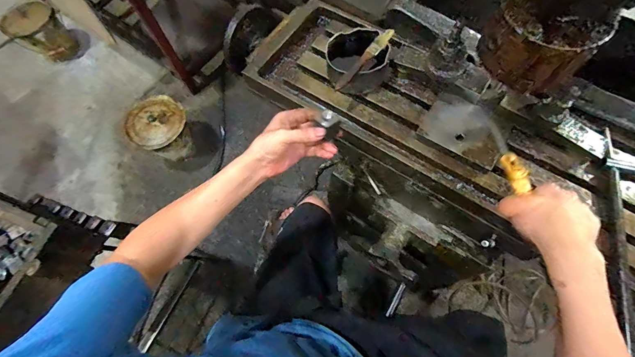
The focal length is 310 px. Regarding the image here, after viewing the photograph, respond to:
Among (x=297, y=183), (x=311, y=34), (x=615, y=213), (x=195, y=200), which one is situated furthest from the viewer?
(x=297, y=183)

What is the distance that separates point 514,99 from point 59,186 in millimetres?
1880

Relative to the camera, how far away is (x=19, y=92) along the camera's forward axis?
173.1 cm

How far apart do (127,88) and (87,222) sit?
1.334 meters

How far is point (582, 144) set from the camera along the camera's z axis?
1.569 ft

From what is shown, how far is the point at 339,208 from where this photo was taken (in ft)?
2.915

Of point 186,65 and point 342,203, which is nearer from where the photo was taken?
point 342,203

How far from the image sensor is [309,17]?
2.145 feet

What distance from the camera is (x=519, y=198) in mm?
378

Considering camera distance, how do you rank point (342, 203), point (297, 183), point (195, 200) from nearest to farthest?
point (195, 200) < point (342, 203) < point (297, 183)

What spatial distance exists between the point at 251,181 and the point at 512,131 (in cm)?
43.1

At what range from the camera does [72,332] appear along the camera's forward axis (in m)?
0.262

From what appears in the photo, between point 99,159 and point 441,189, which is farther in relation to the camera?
point 99,159

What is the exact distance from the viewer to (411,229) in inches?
25.63

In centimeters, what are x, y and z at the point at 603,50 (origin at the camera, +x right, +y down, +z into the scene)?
(57.6, -25.8, 62.7)

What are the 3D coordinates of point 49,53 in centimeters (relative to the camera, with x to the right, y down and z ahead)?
(-148.6, -69.4, 172.7)

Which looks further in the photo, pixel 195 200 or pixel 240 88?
pixel 240 88

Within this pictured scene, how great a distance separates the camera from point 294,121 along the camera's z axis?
1.496 ft

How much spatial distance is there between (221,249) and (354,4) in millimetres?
1186

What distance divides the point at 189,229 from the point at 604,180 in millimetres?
618

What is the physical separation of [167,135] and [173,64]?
1.956 ft

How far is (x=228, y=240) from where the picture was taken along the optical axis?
4.470 feet

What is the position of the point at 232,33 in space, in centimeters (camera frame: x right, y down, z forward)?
(-18.2, -31.0, 66.7)
